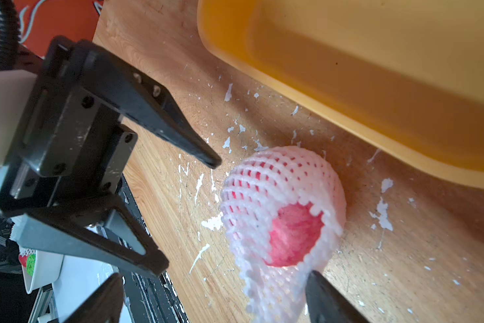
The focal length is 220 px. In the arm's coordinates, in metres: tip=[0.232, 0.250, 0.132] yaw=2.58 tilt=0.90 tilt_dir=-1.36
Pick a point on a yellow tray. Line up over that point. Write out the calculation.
Yellow tray: pixel (403, 50)
Going straight down, the gripper lands at: (310, 239)
Offset right in the image ≈ 0.069 m
Offset up in the image ≈ 0.126 m
Image right, in the arm's axes = (cos(yaw), sin(yaw)) = (cos(2.58), sin(2.58)) = (-0.846, 0.533)
Image up, in the arm's axes = (-sin(yaw), cos(yaw)) = (-0.533, -0.846)
Move = offset right × image right + offset up × image up = 0.069 × (-0.846, 0.533) + 0.126 × (-0.533, -0.846) = (-0.126, -0.070) m
Target = tip + move = (0.232, 0.250) + (-0.126, -0.070) = (0.106, 0.180) m
Length of the move = √((-0.126)² + (-0.070)²) = 0.144 m
Lined up before moving (within 0.02 m)? 0.144 ≥ 0.02, so no
